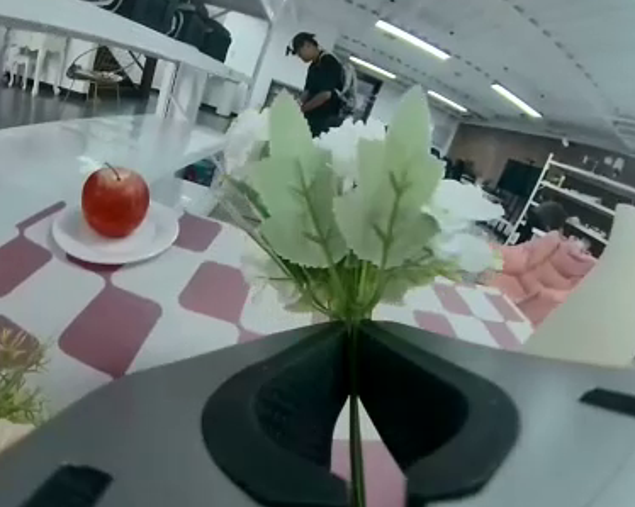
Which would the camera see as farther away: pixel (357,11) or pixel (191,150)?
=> Pixel (357,11)
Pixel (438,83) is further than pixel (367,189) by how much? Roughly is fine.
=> 4.4 metres
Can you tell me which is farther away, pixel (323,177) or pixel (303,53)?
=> Pixel (303,53)
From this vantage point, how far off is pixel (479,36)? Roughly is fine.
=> 2.3 metres
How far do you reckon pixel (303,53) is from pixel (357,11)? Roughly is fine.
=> 2.5 metres
